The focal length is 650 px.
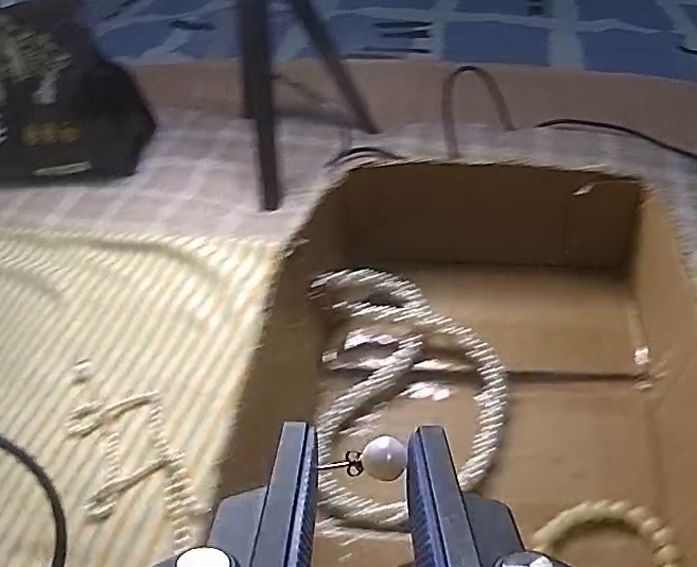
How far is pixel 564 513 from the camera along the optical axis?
9.45 inches

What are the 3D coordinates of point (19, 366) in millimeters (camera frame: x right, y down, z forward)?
(-189, 49, 342)

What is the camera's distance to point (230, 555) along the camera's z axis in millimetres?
83

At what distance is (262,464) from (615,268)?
21.9cm

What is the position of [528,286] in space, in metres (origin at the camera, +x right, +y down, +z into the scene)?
(0.096, 0.002, 0.340)

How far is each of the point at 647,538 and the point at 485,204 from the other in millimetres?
186

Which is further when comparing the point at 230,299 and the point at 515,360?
the point at 230,299

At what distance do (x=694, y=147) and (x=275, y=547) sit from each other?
0.463 m

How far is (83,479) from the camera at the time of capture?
285 millimetres

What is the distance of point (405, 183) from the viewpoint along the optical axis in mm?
335

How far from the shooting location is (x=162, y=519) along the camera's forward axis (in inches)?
10.52

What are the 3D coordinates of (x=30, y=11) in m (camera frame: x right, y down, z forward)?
(-0.229, -0.194, 0.400)

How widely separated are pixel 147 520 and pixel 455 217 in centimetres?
21.6

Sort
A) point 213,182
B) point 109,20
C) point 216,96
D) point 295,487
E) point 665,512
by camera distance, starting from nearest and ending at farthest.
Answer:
point 295,487
point 665,512
point 213,182
point 216,96
point 109,20

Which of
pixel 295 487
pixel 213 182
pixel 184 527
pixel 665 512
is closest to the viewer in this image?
pixel 295 487

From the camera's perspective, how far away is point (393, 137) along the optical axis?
478 millimetres

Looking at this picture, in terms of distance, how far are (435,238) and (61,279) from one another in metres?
0.235

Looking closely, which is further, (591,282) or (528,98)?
(528,98)

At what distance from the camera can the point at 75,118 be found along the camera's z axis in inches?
17.65

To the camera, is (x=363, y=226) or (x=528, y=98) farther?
(x=528, y=98)

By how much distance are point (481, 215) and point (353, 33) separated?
0.416 meters

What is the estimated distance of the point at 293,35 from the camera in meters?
0.684

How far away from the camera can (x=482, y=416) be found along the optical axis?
286 millimetres
